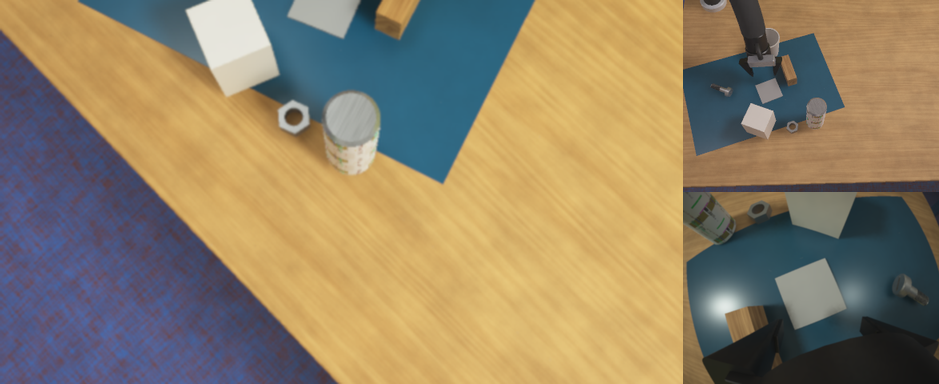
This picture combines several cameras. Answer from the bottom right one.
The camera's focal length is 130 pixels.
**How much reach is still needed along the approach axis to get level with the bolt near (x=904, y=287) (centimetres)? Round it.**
about 3 centimetres

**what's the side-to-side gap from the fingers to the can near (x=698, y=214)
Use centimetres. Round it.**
left 14 centimetres

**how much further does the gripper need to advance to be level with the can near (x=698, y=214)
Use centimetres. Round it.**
about 2 centimetres

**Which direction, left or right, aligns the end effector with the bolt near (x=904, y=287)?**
right

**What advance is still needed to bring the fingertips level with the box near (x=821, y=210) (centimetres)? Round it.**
about 4 centimetres

